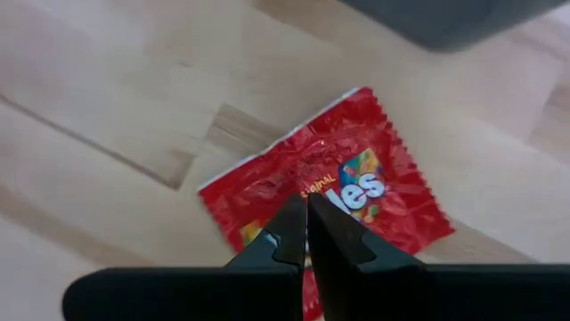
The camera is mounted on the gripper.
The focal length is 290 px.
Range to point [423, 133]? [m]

It's 0.127 metres away.

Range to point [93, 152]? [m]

It's 0.128 metres away.

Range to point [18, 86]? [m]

It's 0.130 metres away.

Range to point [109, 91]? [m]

It's 0.129 metres away.

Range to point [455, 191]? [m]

It's 0.126 metres away.

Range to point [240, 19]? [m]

It's 0.130 metres away.

